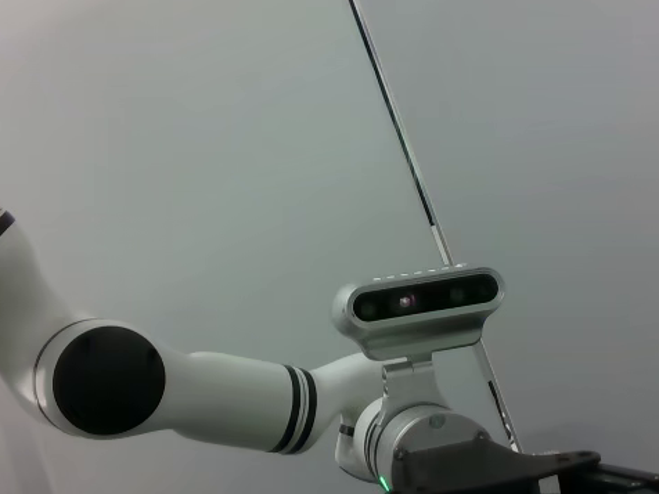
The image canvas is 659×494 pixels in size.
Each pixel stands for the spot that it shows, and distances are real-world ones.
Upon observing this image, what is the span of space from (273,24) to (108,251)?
0.224 meters

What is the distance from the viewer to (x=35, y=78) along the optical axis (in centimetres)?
70.1

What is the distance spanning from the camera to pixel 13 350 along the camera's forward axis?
0.417 metres

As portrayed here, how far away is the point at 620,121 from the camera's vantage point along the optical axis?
645mm

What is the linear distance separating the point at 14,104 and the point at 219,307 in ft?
0.780

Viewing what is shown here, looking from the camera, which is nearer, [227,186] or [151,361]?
[151,361]

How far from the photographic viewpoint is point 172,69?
686 mm

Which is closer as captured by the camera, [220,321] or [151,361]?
[151,361]

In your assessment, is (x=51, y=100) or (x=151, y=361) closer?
(x=151, y=361)

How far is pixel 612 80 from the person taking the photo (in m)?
0.648

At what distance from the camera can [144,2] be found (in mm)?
693

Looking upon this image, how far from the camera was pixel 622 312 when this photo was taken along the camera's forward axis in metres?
0.632

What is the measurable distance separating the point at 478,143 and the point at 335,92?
0.119 m

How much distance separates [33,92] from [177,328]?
22.7 cm

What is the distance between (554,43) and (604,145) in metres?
0.089

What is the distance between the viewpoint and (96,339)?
0.401 metres

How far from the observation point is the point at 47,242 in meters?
0.687

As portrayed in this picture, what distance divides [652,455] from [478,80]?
1.031 feet

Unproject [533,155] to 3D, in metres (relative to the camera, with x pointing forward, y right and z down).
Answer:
(0.646, 0.158, -0.071)

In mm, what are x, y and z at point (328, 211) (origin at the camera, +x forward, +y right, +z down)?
(657, -1, -28)

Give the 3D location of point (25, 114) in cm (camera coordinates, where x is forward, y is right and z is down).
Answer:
(69.9, -24.6, -10.7)
